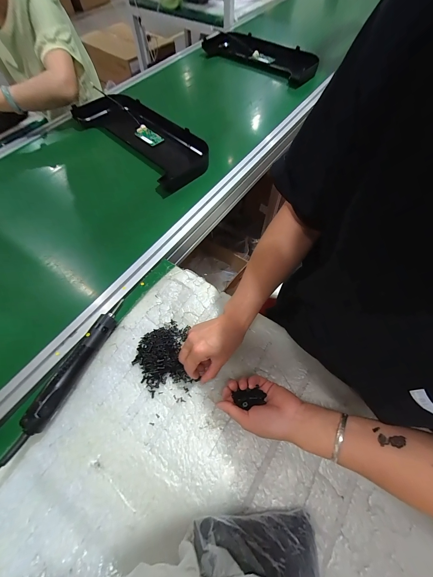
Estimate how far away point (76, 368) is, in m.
0.393
